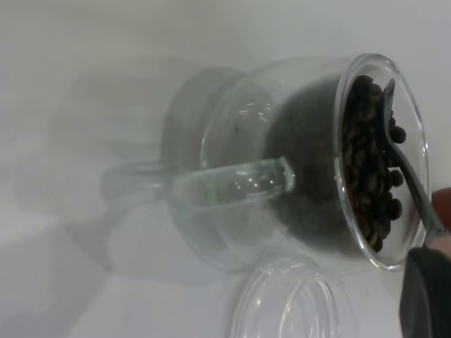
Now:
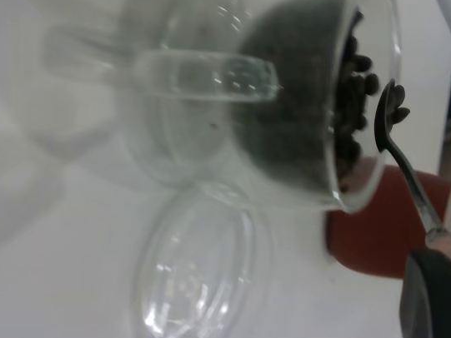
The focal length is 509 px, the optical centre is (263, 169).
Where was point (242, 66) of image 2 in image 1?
[258, 171]
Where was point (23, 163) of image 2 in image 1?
[107, 287]
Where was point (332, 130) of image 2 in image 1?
[345, 199]
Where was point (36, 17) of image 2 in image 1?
[93, 172]
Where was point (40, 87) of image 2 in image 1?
[108, 224]
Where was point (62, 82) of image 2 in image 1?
[125, 213]
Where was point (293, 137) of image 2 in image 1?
[318, 214]
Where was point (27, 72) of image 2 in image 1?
[95, 215]
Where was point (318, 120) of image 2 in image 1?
[333, 196]
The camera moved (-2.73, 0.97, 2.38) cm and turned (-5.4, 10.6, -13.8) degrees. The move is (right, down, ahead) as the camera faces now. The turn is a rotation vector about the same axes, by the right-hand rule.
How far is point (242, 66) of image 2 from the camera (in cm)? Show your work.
In image 1: (258, 171)
Lens distortion: small
With the camera's turn undone = (258, 171) rotated by (5.4, -10.6, 13.8) degrees = (169, 110)
Parallax in x = 169 − 242 = -73 px
Pixels from centre = 169 − 263 = -94 px
Depth = (focal length × move right − pixels from centre × move ahead) / parallax = (509 × (-2.73) − (-94) × 2.38) / (-73) = (-1389.57 − (-223.72)) / (-73) = -1165.85 / (-73) = 16.0 cm
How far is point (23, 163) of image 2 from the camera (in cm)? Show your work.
In image 1: (107, 287)
Lens distortion: small
With the camera's turn undone = (107, 287) rotated by (5.4, -10.6, 13.8) degrees = (-20, 190)
Parallax in x = -20 − 23 = -43 px
Pixels from centre = -20 − 263 = -283 px
Depth = (focal length × move right − pixels from centre × move ahead) / parallax = (509 × (-2.73) − (-283) × 2.38) / (-43) = (-1389.57 − (-673.54)) / (-43) = -716.03 / (-43) = 16.7 cm
